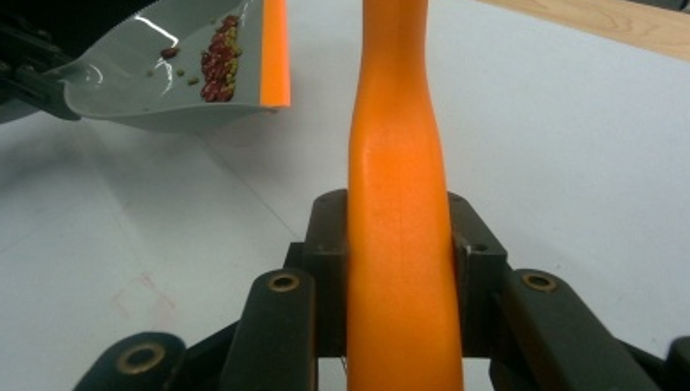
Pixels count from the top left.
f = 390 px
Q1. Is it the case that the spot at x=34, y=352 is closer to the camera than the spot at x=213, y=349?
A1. No

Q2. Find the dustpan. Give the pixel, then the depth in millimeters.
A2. x=156, y=66, 317mm

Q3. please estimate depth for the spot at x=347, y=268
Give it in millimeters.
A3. 80

